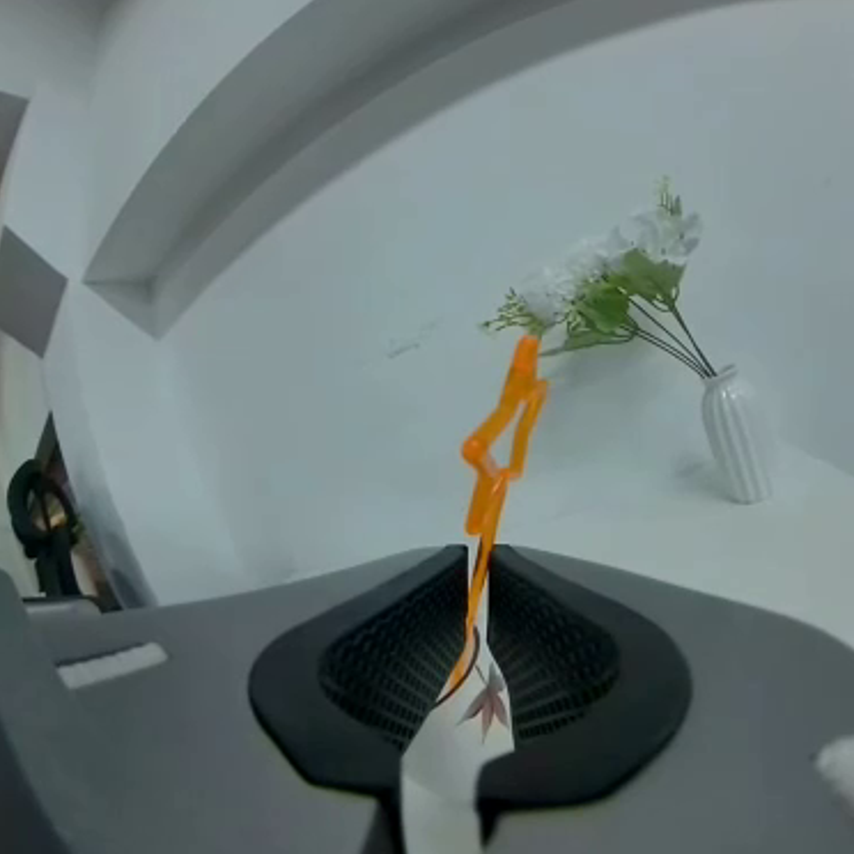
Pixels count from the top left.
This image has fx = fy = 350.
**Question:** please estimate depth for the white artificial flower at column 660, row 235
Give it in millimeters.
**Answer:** 224mm

